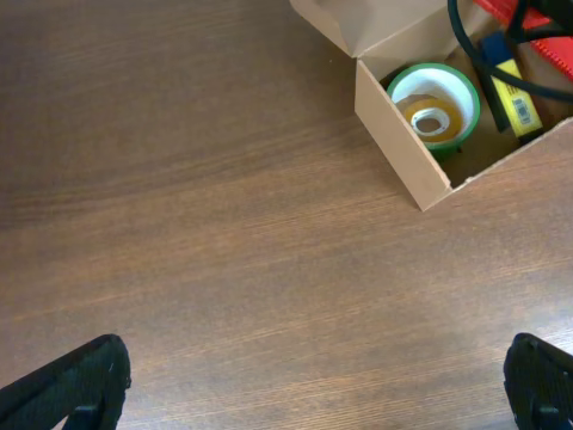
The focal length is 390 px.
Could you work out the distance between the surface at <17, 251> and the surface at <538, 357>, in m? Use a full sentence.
The distance from the surface at <17, 251> to the surface at <538, 357> is 0.514 metres.

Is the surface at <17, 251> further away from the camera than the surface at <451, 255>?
yes

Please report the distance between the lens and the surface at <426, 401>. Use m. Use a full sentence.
Measured from the camera, the surface at <426, 401> is 0.359 metres away.

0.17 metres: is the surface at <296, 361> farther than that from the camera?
yes

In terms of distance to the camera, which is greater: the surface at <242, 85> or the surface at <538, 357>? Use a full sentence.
When the surface at <242, 85> and the surface at <538, 357> are compared by camera distance, the farther is the surface at <242, 85>.

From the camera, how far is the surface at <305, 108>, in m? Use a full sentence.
Looking through the camera, the surface at <305, 108> is about 0.434 metres away.

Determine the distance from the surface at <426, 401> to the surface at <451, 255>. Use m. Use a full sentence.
Between the surface at <426, 401> and the surface at <451, 255>, the distance is 0.144 metres.

